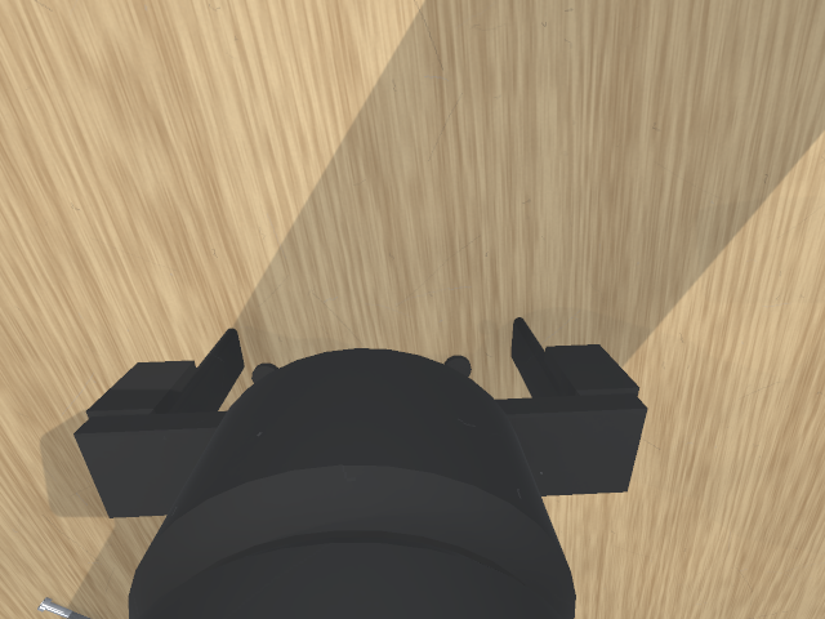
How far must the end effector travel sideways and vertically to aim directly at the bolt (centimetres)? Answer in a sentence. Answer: Move 14 centimeters to the left and 13 centimeters down.
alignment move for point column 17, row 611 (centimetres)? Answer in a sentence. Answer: Go 16 centimeters to the left and 13 centimeters down.
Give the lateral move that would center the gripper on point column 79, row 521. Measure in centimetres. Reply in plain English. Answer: 12 centimeters to the left to line up with point column 79, row 521.
